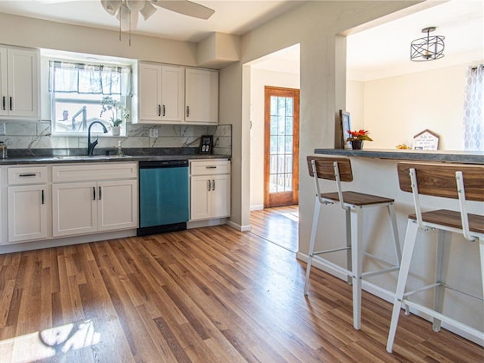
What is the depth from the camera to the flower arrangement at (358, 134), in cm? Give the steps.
Edge pixels: (347, 138), (372, 140)
Physical size across the line of sight ≈ 20.7 cm
Apparent size = √((372 − 347)² + (140 − 138)²) = 25 px
Focal length ≈ 340 px
Distance = focal length × physical size ÷ apparent size = 340 × 20.7 ÷ 25 = 281.5 cm
